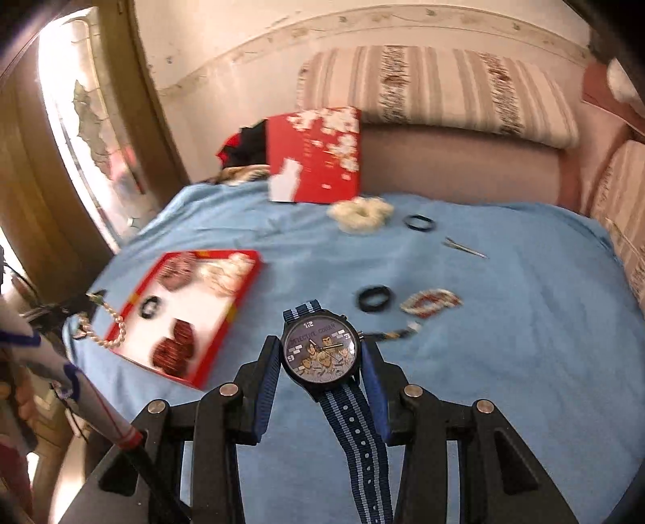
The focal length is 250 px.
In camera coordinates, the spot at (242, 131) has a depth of 840 mm.
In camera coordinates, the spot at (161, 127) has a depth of 908 mm.
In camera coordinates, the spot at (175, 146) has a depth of 1019 mm.
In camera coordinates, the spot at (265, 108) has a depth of 818 mm.
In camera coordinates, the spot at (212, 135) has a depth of 1005 mm.
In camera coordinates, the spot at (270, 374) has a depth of 91 mm.
